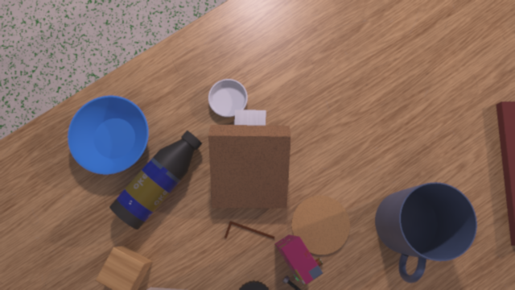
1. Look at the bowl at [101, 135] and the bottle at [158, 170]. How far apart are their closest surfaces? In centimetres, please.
1.4
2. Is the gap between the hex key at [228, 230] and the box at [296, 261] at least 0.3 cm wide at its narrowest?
Yes.
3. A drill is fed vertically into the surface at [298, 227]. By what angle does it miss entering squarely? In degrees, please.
0
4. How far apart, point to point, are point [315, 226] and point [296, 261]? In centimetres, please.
16.7
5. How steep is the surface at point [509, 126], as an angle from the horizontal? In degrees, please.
0
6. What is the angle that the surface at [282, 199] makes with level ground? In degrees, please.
40
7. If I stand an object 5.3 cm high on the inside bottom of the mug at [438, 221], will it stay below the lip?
Yes.
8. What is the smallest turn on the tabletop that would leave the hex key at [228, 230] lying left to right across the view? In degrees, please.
19
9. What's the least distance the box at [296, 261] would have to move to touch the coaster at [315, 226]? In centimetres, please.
0.5
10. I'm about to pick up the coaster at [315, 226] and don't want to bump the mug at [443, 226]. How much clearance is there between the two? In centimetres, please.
3.8
